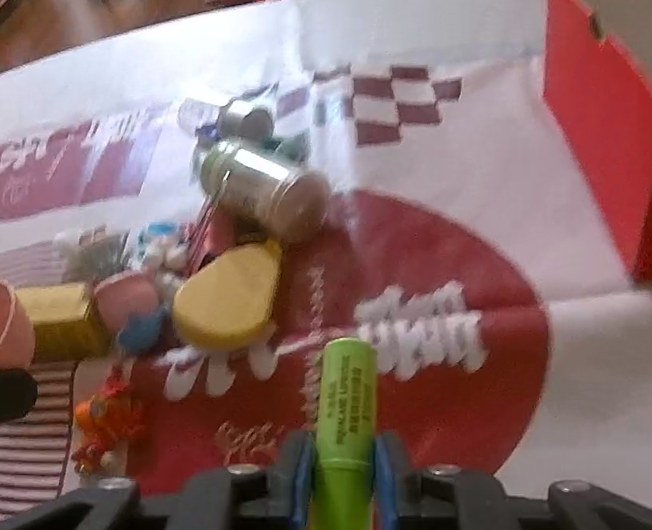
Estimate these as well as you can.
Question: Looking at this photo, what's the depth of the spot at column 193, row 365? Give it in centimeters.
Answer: 29.3 cm

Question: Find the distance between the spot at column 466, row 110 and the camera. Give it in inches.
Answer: 17.1 in

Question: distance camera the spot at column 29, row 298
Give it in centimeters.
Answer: 32.3 cm

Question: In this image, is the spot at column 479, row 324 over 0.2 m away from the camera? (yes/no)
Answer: yes

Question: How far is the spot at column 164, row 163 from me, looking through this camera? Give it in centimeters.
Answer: 44.8 cm

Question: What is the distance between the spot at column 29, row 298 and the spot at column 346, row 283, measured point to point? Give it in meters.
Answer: 0.188 m

